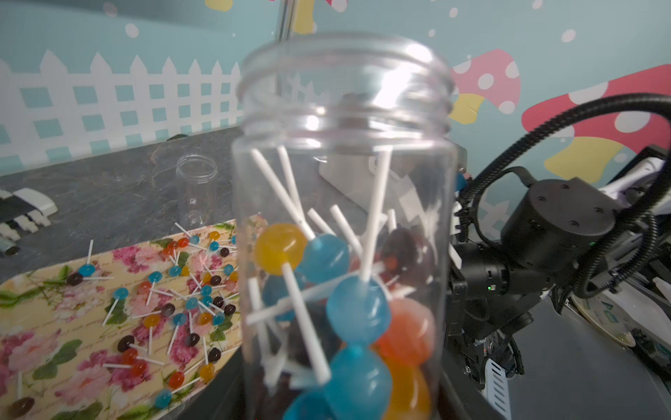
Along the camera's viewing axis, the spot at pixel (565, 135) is 54cm out.
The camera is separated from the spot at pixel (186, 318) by 30cm.
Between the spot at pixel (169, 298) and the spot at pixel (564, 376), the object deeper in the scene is the spot at pixel (564, 376).
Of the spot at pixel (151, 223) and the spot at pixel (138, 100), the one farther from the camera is the spot at pixel (138, 100).
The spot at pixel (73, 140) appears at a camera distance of 44cm.
